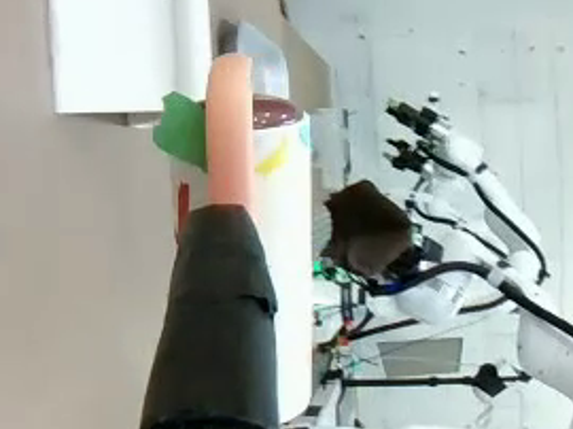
The depth at point column 571, row 143 is 381 cm.
Of the lint roller at column 215, row 315 and point column 162, row 32, the shallower in depth is the lint roller at column 215, row 315.
The depth of point column 264, row 168 is 20 cm.
